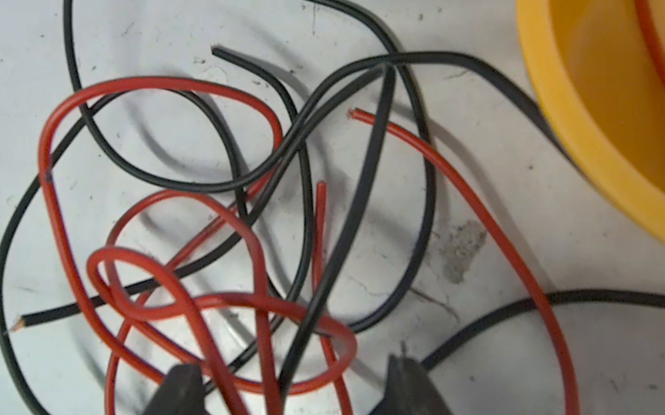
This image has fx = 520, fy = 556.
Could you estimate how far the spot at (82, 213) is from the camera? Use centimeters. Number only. 19.8
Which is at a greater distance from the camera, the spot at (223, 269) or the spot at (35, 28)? spot at (35, 28)
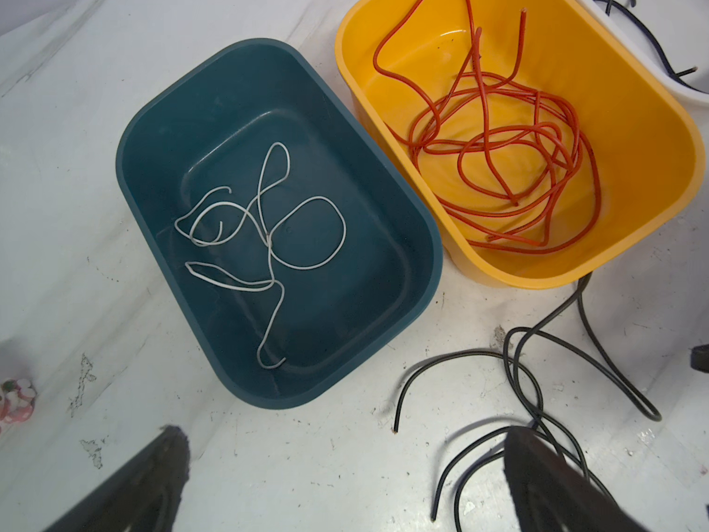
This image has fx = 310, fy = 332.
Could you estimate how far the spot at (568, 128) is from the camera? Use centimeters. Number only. 26.6
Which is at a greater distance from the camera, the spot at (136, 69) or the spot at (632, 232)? spot at (136, 69)
